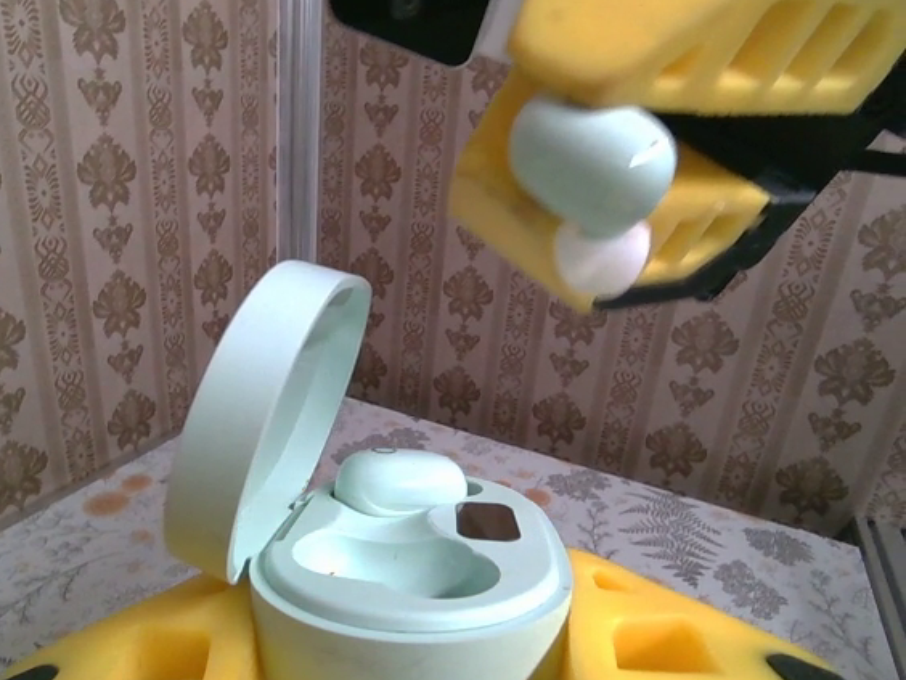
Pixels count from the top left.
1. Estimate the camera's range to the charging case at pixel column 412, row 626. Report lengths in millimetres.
60 millimetres
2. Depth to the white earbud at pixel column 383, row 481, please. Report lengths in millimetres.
85 millimetres
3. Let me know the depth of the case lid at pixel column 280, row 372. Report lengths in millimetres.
61 millimetres
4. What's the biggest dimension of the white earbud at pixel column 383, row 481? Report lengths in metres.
0.019 metres
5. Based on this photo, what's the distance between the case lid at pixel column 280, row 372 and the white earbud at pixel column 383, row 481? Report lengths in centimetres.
3.0 centimetres
